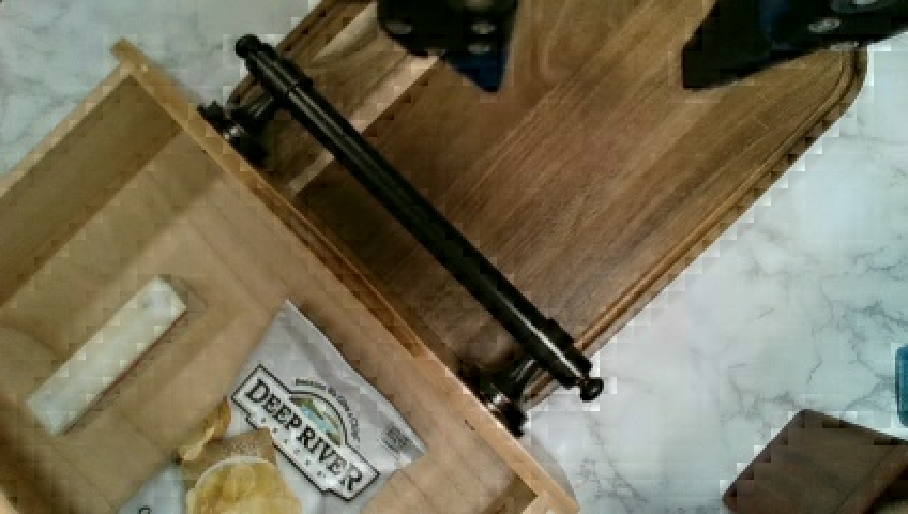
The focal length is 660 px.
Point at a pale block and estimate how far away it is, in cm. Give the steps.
Location: (108, 354)
Edges: (39, 421), (177, 289)
Size in the image = √((177 - 39)² + (421 - 289)²) = 191 px
Real size ≈ 11.4 cm
Distance from the camera = focal length · real size / size in the image = 660 · 11.4 / 191 = 39.4 cm
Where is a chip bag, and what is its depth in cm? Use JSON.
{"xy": [290, 427], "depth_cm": 40.3}
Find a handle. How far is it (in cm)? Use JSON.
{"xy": [414, 219], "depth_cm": 38.8}
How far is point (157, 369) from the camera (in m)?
0.439
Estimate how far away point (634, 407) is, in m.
0.454
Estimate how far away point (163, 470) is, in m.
0.407
